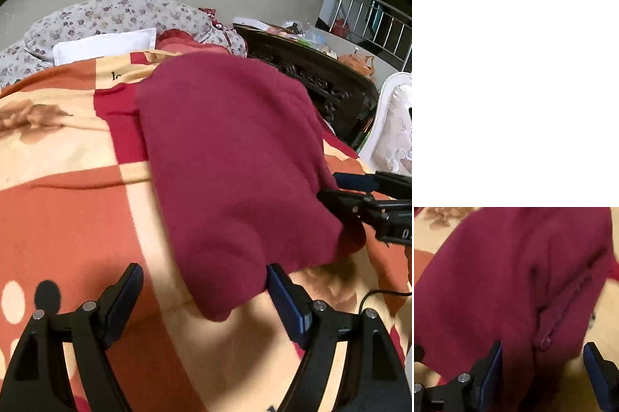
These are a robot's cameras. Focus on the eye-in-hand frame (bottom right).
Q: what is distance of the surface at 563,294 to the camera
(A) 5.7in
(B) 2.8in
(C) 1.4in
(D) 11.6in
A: (A)
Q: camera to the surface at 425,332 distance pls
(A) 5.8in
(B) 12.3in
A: (A)
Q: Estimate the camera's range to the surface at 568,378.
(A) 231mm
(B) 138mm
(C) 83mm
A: (B)
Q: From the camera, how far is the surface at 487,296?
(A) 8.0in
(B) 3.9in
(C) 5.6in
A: (C)
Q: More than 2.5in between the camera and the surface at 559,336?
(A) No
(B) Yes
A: (B)
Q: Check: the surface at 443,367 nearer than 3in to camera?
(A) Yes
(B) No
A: (B)
